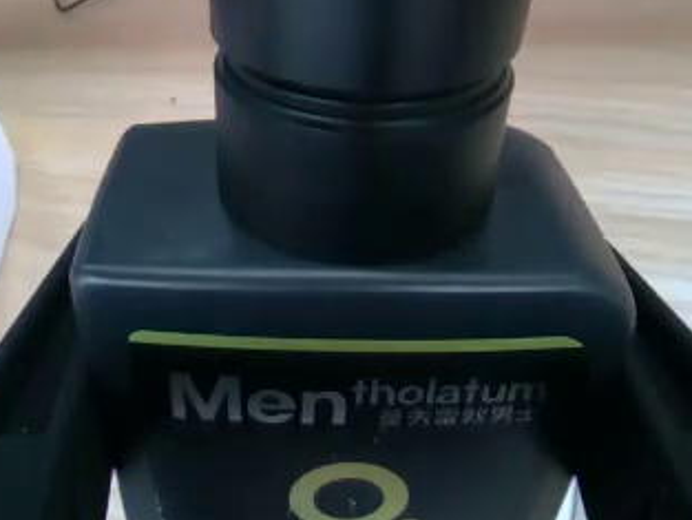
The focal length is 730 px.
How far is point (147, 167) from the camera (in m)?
0.102
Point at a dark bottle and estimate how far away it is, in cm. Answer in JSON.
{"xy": [357, 304], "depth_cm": 8.2}
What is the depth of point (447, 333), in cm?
8.3
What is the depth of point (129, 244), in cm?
8.6
